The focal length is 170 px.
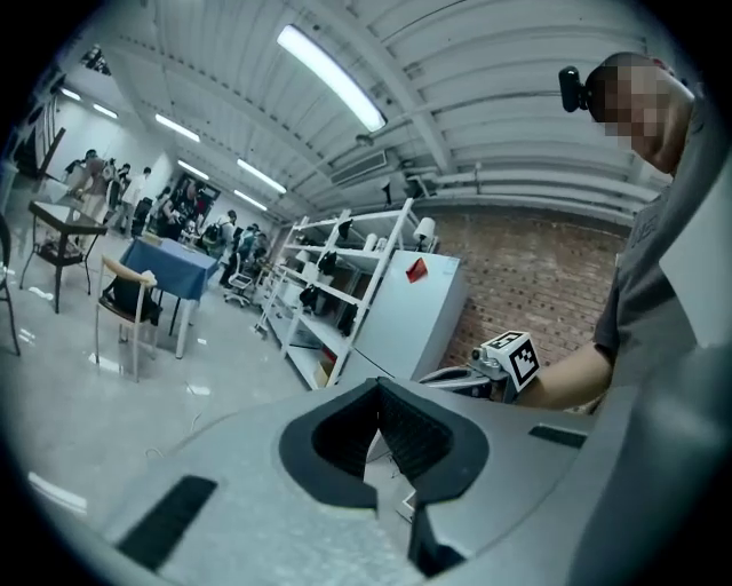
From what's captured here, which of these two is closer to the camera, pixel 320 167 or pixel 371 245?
pixel 371 245

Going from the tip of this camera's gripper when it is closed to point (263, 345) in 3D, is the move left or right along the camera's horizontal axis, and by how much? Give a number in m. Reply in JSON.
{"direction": "left", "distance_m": 1.408}

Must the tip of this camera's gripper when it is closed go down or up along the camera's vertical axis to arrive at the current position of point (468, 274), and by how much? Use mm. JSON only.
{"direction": "up", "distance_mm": 240}

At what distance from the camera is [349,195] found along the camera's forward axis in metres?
2.765

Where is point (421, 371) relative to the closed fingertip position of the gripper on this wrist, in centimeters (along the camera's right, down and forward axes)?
(33.3, 47.3, 97.5)

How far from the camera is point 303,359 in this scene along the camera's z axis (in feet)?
5.938

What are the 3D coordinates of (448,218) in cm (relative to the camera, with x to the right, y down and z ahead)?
(95.0, -91.7, 190.9)

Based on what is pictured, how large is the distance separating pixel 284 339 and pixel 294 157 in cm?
324.3

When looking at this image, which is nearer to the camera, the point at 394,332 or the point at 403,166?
the point at 394,332

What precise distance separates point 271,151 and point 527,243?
4.360 metres

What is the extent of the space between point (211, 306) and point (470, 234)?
12.122 ft

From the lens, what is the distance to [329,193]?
11.874 feet

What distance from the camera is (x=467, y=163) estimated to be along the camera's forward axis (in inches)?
62.38

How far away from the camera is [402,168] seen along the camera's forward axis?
1.962 meters

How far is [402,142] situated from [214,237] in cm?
342.3

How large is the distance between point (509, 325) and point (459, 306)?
17.90 inches

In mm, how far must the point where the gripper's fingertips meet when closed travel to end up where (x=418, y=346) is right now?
997

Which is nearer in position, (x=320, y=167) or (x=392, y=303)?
(x=392, y=303)

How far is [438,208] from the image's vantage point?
2.055m

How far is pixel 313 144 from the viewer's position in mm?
2196

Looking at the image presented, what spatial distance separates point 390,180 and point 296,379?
2.661m

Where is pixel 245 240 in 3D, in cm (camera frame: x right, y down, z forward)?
(-286.9, -120.1, 337.8)

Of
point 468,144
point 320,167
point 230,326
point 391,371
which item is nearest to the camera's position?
point 391,371

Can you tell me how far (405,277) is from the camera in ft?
4.113

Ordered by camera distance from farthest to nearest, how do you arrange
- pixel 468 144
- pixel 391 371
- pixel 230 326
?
pixel 230 326
pixel 468 144
pixel 391 371

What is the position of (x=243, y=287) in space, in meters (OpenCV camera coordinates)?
(-2.350, -0.100, 2.774)

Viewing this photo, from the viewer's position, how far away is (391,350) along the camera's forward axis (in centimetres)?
112.2
